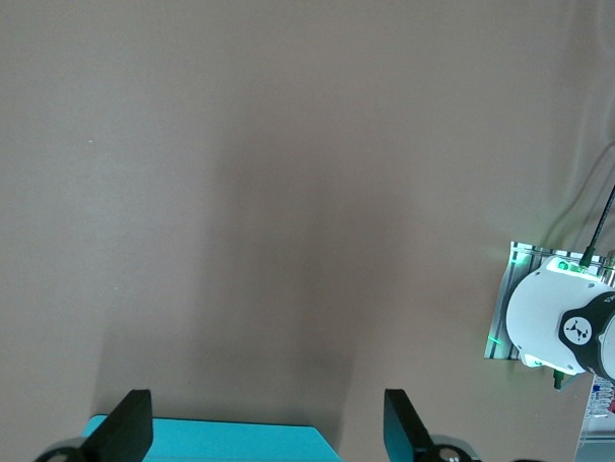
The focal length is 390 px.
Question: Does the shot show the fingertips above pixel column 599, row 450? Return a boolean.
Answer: true

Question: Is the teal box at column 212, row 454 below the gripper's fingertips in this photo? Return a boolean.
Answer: true

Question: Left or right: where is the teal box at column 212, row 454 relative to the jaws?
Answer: left

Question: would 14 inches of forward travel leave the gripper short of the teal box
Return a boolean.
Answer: false

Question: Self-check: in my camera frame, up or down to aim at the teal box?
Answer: down

